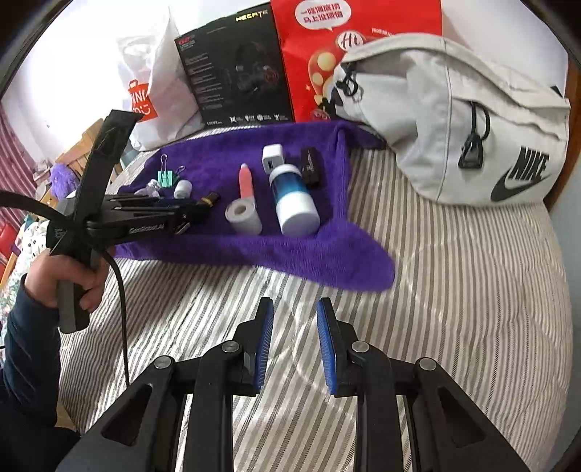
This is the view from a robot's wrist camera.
Measured from the camera, the point at (312,74) is 9.8 inches away.
The distance separating the point at (251,371) and the point at (197,297) is roughly 5.9 inches.
The actual distance between the point at (263,284) and the point at (416,114) is close to 8.5 inches.
Comparing the point at (278,433) with the point at (394,246), the object at greater depth is the point at (394,246).
